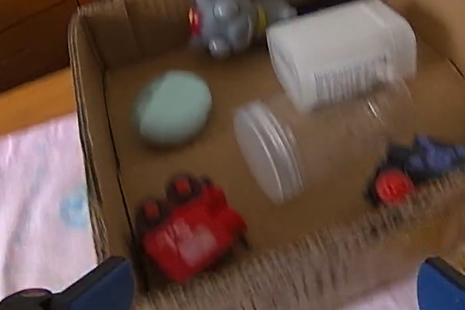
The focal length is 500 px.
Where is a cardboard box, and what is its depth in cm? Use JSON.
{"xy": [321, 251], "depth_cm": 19.5}
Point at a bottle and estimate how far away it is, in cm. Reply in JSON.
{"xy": [265, 129], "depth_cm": 24.9}
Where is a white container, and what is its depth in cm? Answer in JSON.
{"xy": [328, 56], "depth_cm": 30.1}
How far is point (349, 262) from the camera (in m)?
0.21
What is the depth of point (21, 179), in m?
0.33
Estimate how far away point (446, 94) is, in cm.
32.3
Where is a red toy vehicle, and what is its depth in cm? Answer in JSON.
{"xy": [189, 229], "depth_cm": 24.0}
